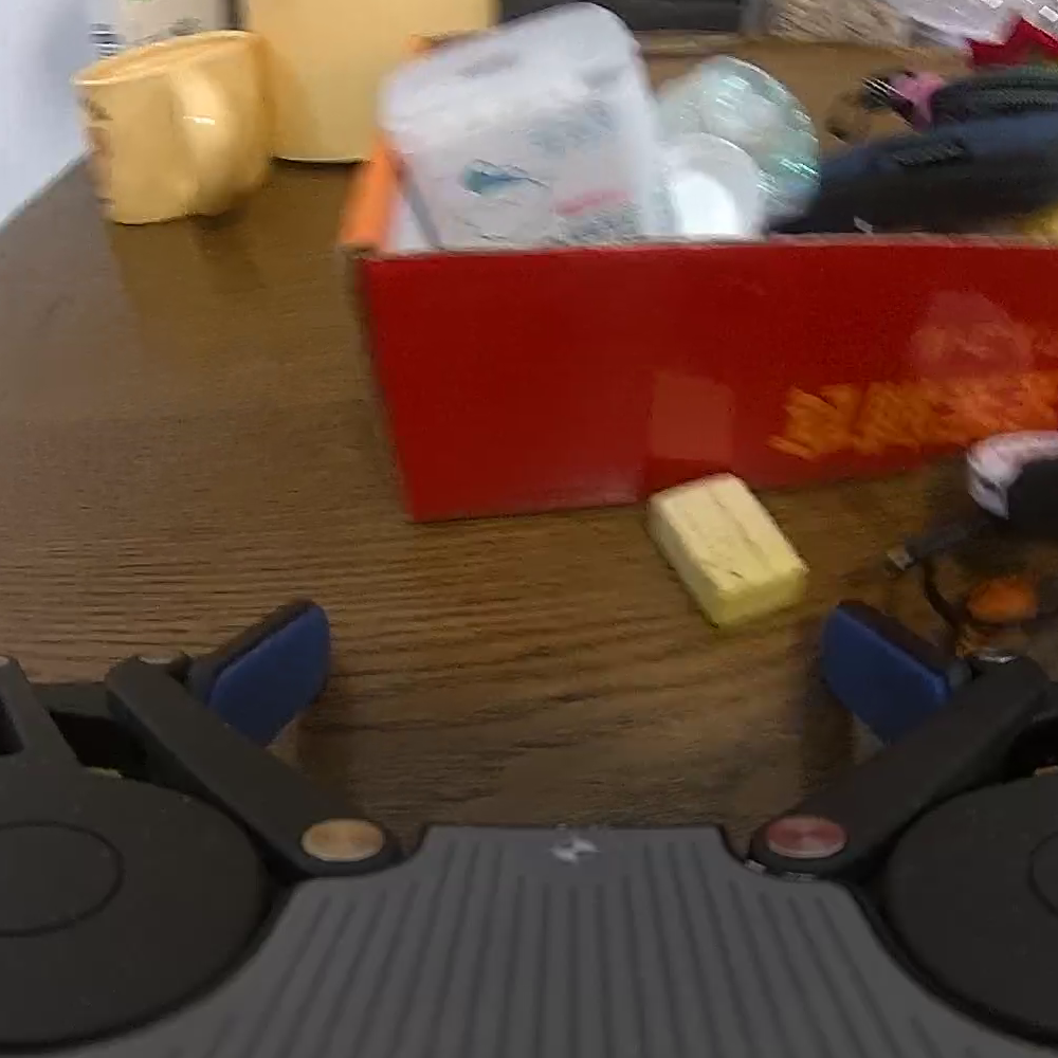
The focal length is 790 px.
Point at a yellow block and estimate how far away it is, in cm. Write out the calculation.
Pixel: (726, 546)
Edges: (678, 579), (771, 515)
Apparent span = sqrt((771 - 678)^2 + (579 - 515)^2) = 113 px
Actual span ≈ 2.5 cm
Depth = focal length * actual span / apparent span = 790 * 2.5 / 113 = 17.5 cm
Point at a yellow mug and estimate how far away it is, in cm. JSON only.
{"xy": [176, 130], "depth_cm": 31.3}
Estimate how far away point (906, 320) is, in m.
0.160
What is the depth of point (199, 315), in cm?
27.0
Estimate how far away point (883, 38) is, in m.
0.475
